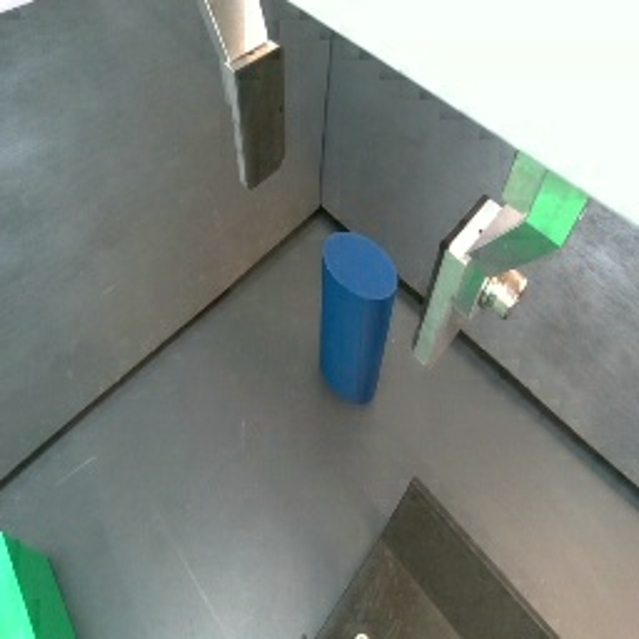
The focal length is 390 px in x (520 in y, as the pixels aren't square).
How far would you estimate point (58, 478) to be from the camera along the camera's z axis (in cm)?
28.6

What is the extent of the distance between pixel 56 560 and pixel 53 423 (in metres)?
0.074

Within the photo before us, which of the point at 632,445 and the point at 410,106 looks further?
the point at 410,106

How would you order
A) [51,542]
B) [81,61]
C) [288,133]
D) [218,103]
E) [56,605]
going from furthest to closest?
[288,133], [218,103], [81,61], [51,542], [56,605]

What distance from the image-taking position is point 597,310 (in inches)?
11.31

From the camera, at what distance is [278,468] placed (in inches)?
11.46

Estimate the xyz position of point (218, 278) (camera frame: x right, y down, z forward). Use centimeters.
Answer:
(-8.5, -3.0, 35.6)

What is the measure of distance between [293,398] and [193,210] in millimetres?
150

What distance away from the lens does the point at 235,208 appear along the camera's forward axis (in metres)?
0.362

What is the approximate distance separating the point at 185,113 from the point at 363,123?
0.166m

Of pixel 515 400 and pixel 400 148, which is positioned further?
pixel 400 148

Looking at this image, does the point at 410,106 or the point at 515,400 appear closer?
the point at 515,400

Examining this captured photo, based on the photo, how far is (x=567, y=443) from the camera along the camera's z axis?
11.86 inches

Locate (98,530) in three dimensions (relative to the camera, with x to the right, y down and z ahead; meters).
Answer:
(-0.149, 0.109, 0.270)

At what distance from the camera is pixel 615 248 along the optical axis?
0.281 metres

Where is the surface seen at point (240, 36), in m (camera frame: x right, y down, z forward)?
(-0.023, -0.069, 0.125)

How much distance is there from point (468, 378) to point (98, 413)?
303mm

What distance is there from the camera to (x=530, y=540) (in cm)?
26.8

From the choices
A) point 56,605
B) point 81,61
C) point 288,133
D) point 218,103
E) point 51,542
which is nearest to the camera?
point 56,605

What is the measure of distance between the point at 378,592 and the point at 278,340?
168 millimetres

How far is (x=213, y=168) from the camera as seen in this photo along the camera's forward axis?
0.348 meters

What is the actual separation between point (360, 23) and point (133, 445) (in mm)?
287

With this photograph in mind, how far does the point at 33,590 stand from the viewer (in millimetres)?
223
